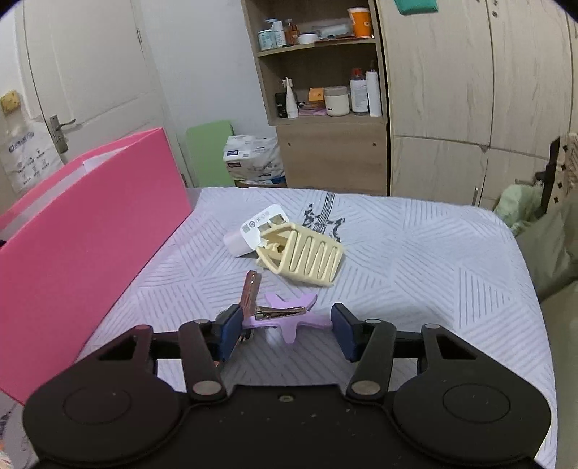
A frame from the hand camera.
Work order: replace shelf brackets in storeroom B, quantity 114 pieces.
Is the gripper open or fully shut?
The gripper's jaws are open, with a gap between them.

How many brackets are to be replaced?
The work order calls for 114 pieces.

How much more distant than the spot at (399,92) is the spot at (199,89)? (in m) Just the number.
0.630

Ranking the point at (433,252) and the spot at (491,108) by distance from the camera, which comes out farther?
spot at (491,108)

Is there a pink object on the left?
Yes, a large one.

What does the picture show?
A black gripper reaches toward a purple item on a pale striped surface, with a cream claw clip, a pink box-like object and wooden shelves nearby.

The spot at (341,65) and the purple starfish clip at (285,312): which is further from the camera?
spot at (341,65)

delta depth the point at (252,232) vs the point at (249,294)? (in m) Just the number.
0.032

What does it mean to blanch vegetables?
Boil briefly, then chill in ice water.

